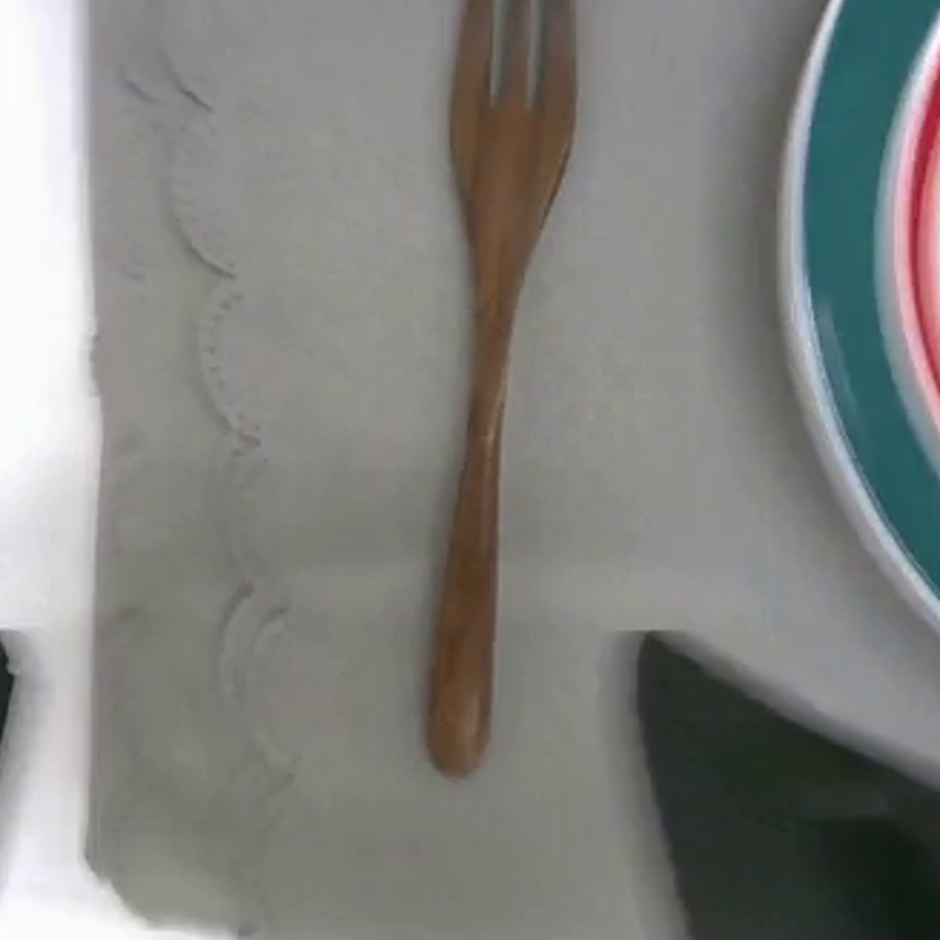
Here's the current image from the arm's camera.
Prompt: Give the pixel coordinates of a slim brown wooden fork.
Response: column 485, row 373

